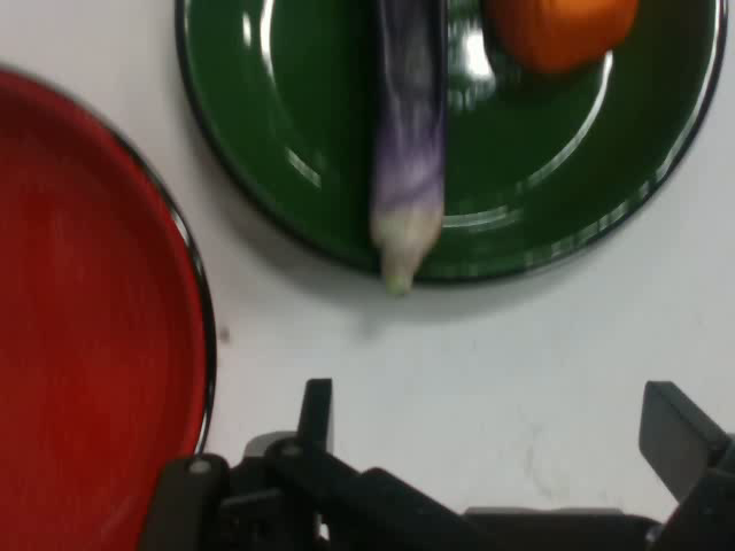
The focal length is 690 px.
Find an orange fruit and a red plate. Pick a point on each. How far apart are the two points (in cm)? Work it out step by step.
Orange fruit: at (563, 28), depth ≈ 26.6 cm
Red plate: at (93, 346), depth ≈ 30.5 cm
Gap across the image ≈ 23.1 cm
Depth gap = 30.5 - 26.6 = 3.9 cm
Distance = √(gap across the image² + depth gap²) = √(23.1² + 3.9²) = 23.4 cm
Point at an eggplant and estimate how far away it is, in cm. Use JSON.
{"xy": [408, 150], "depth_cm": 26.6}
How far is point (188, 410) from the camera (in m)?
0.288
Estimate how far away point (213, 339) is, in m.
0.285
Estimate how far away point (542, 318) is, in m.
0.309
